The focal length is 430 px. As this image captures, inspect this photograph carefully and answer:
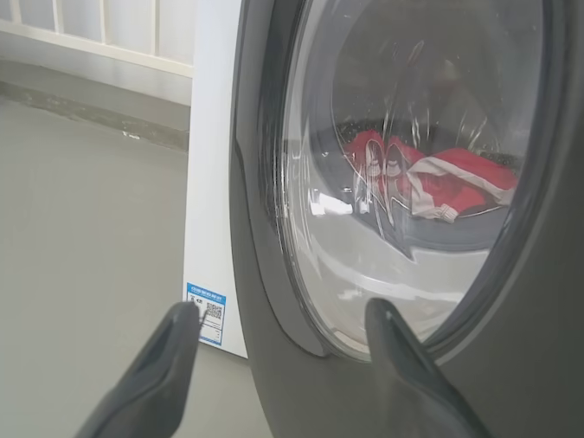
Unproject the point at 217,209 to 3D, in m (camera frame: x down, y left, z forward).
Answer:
(-0.012, 0.100, 0.569)

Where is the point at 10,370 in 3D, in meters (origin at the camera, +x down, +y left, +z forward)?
(0.235, 0.437, 0.626)

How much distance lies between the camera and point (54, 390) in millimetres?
612

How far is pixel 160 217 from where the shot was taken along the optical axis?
101.5cm

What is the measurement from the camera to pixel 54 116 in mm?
1334

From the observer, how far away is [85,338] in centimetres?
70.9

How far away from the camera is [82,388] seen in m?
0.626

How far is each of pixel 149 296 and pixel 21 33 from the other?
93.2 centimetres

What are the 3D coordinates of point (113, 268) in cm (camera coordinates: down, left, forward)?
(10.4, 37.0, 86.5)

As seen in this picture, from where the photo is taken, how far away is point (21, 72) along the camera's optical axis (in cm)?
129.9

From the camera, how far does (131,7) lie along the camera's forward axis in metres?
1.128

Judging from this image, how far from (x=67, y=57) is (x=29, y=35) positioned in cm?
11.8

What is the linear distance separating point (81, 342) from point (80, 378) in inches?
3.02

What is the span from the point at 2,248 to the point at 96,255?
7.37 inches

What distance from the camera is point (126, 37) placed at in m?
1.172

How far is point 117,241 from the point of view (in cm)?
93.3
